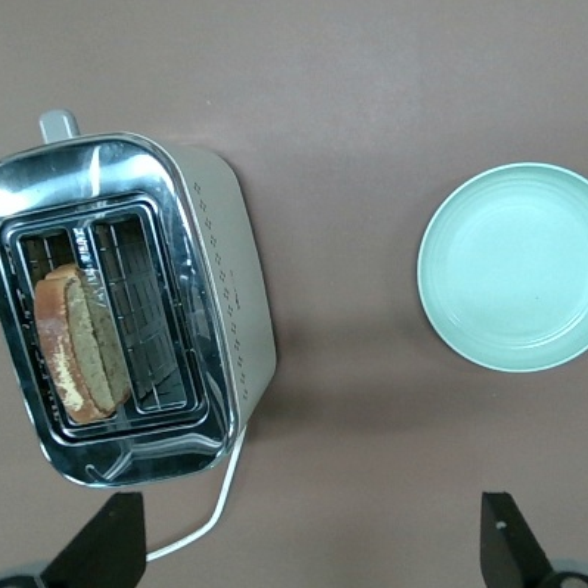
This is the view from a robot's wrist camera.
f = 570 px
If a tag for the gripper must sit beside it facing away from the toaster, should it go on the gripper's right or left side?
right
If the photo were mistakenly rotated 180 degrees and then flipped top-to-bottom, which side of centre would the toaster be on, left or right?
right
